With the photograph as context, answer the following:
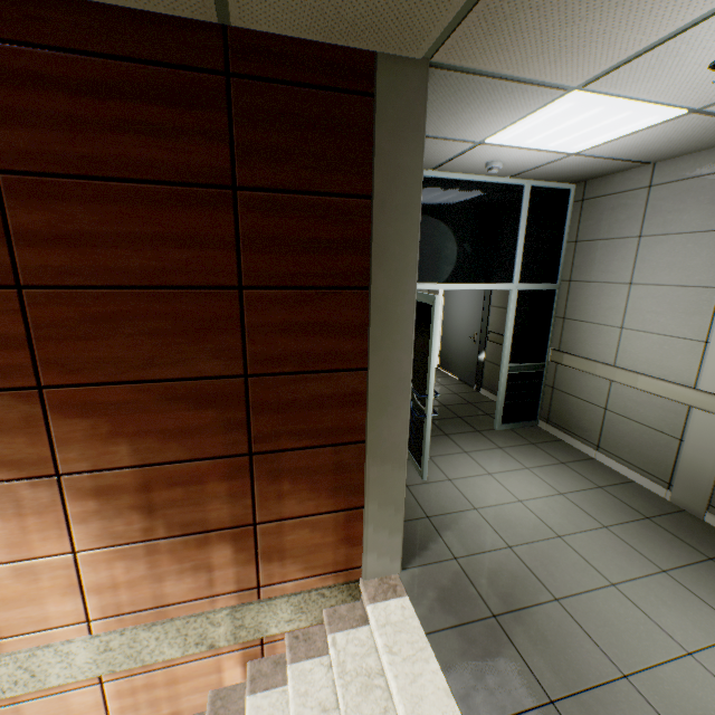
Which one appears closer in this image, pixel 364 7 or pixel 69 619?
pixel 364 7

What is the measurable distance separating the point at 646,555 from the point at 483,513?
126 centimetres

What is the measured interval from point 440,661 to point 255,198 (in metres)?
2.81

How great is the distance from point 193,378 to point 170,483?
66 centimetres

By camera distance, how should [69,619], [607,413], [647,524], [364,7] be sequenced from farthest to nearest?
1. [607,413]
2. [647,524]
3. [69,619]
4. [364,7]

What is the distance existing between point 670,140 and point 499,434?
11.7 feet

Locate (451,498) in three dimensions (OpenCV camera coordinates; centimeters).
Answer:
(94, 141, 357)

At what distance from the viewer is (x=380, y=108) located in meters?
1.89

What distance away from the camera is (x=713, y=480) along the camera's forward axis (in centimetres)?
323

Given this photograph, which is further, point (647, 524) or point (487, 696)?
point (647, 524)

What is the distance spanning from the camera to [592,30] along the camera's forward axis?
163 cm

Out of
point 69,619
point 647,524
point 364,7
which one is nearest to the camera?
point 364,7

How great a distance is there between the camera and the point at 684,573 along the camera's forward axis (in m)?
2.73

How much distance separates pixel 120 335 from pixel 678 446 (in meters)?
4.79

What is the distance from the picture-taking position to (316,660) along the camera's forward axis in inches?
94.7

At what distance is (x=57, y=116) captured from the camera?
5.21 feet

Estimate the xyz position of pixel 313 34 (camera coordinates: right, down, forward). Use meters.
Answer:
(-0.21, -1.53, 1.69)

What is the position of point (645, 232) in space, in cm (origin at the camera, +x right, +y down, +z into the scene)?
(300, -130, 372)

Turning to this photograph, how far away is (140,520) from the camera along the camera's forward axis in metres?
2.12

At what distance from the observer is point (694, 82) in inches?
80.9

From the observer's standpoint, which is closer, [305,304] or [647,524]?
[305,304]

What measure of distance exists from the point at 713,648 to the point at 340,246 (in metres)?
3.32

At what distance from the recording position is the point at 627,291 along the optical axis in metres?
3.93
